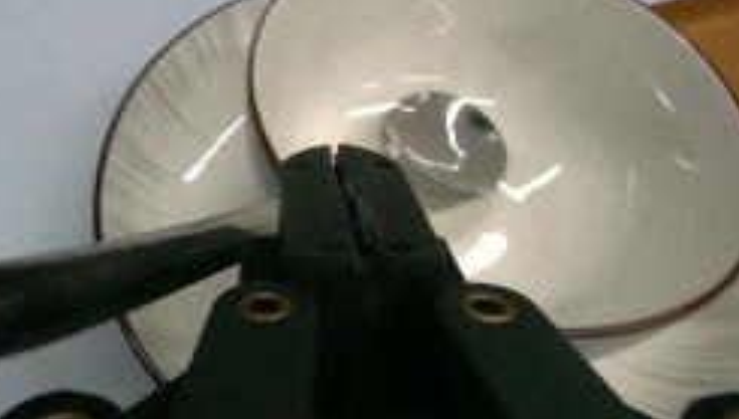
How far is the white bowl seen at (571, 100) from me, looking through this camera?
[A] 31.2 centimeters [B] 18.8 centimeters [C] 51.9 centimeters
B
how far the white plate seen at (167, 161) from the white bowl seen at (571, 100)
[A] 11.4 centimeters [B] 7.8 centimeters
A
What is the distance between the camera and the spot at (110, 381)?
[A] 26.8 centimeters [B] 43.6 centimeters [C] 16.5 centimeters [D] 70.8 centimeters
C
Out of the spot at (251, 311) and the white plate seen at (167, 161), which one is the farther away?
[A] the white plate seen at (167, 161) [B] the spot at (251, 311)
A
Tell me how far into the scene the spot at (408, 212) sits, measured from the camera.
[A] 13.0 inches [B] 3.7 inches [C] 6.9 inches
B
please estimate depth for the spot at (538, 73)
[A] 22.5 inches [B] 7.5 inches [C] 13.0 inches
B
